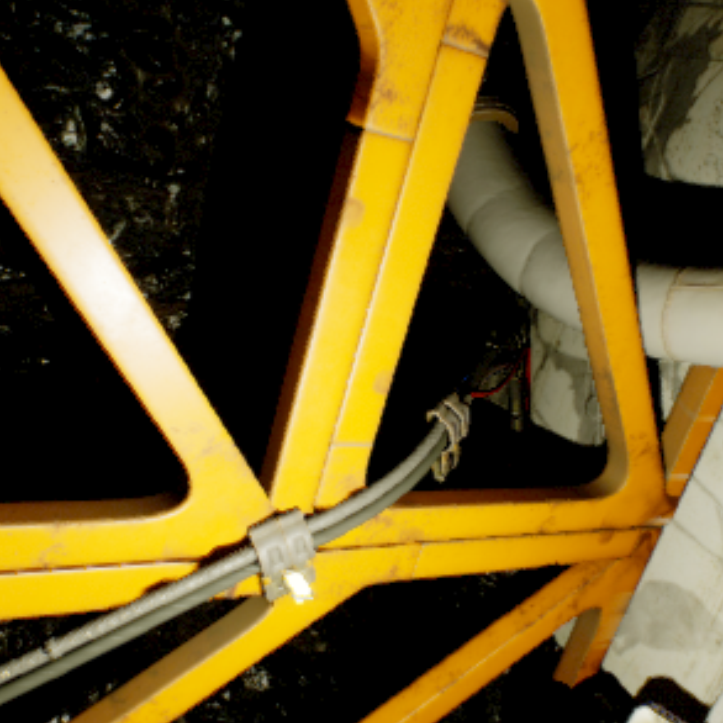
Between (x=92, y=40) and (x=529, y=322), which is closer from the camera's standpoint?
(x=92, y=40)

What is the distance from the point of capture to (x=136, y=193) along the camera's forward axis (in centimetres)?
407

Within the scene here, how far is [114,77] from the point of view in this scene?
3729 millimetres

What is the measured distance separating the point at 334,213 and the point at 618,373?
5.67ft

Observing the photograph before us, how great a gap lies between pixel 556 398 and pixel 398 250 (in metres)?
2.77

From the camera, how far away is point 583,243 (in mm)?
3343

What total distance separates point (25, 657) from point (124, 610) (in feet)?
1.20

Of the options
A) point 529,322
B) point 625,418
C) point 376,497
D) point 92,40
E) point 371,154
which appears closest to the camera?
point 371,154

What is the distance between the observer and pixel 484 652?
427cm

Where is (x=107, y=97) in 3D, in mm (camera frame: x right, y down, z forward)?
(-1202, -1245, 3744)

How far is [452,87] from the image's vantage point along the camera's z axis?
2.74 meters

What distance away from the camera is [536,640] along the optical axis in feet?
14.4

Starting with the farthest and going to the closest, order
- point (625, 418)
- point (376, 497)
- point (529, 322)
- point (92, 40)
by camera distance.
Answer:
point (529, 322) > point (625, 418) > point (92, 40) > point (376, 497)

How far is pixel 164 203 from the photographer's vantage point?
415 cm

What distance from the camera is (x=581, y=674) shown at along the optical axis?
4.76 meters

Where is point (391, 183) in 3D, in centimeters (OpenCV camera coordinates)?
(10, -62, 278)

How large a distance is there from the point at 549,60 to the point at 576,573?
9.29 feet

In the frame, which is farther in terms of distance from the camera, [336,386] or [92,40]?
[92,40]

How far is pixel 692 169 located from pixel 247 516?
3.24 metres

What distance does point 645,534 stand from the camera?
4.45m

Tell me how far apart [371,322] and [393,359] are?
8.1 inches

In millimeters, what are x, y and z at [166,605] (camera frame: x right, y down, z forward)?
(-749, 936, 2991)
